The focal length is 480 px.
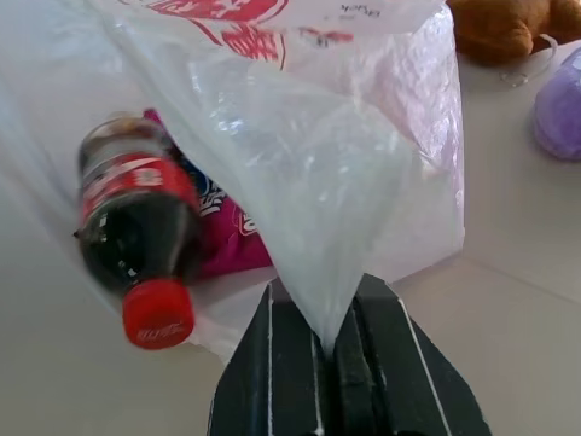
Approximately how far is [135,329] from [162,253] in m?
0.036

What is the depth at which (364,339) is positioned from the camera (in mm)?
66

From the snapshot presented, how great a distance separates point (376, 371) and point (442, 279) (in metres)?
0.200

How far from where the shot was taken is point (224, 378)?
0.060 meters

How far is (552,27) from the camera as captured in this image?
0.357 m

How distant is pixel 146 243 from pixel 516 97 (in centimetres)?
27.0

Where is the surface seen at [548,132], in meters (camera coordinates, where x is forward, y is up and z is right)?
(0.296, 0.052, 0.156)

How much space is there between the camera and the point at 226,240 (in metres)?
0.247

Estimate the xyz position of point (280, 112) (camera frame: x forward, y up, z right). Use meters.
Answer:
(0.092, 0.020, -0.002)

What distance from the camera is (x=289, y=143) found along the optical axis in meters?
0.086

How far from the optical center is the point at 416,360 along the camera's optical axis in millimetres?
62

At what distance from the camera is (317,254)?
0.073 meters

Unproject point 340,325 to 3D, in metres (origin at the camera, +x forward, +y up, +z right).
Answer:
(0.068, -0.015, 0.007)

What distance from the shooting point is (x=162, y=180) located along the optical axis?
0.226 metres

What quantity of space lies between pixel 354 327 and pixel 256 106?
48mm

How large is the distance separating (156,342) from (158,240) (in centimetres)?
4.5

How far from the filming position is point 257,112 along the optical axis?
0.301 feet

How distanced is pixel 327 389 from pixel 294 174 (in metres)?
0.036
